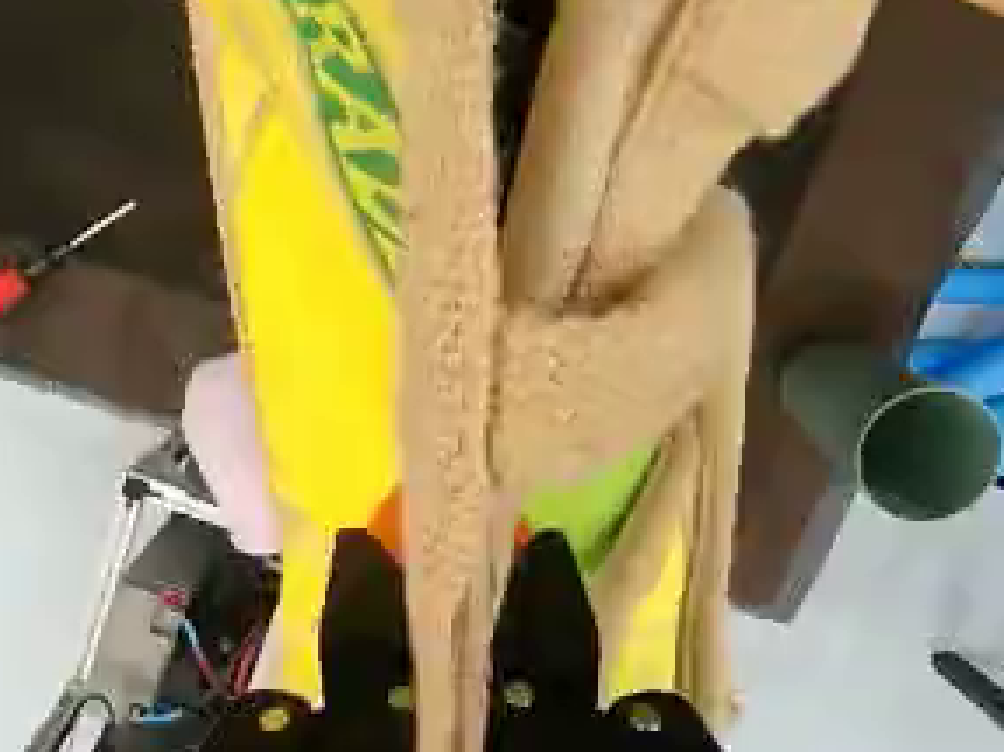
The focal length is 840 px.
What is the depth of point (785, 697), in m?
1.42
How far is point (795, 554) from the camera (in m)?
0.69
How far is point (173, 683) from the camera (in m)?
0.92
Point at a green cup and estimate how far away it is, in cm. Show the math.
Pixel: (907, 438)
Edges: (783, 381), (989, 485)
Apparent span = sqrt((989 - 783)^2 + (485 - 381)^2) = 231 px
True span ≈ 15.5 cm
Distance from the camera = focal length * true span / apparent span = 840 * 15.5 / 231 = 56.4 cm
